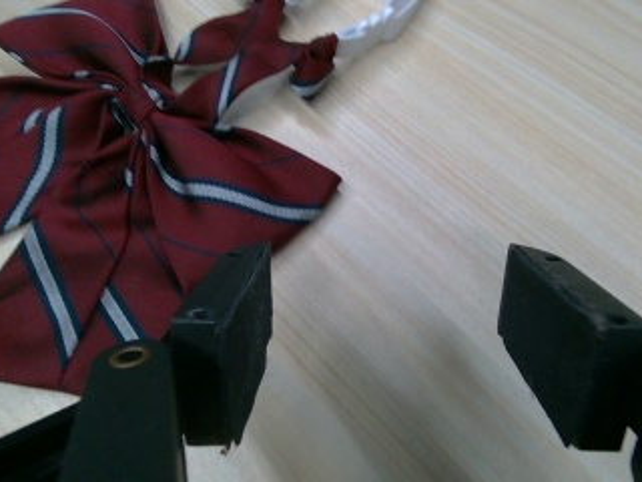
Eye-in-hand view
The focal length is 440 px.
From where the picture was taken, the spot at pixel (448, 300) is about 5 inches away.
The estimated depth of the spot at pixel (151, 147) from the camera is 5 inches.
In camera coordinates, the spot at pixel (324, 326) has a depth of 5 inches.
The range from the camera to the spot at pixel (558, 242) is 5 inches.
